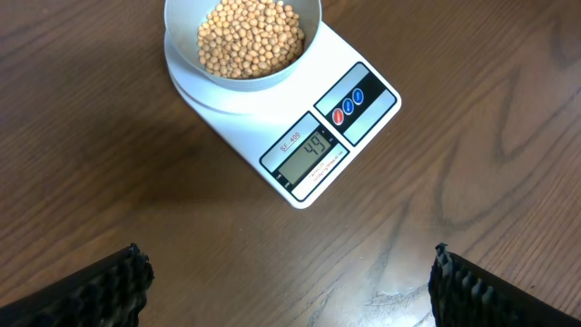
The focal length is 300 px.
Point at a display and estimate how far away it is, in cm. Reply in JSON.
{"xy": [315, 146], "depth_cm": 27.2}
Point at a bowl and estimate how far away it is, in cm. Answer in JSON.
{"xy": [184, 34], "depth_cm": 23.8}
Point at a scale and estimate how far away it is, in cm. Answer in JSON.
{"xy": [300, 126], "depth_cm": 27.2}
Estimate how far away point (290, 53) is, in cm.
25.0
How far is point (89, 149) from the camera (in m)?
0.279
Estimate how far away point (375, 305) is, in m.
0.265
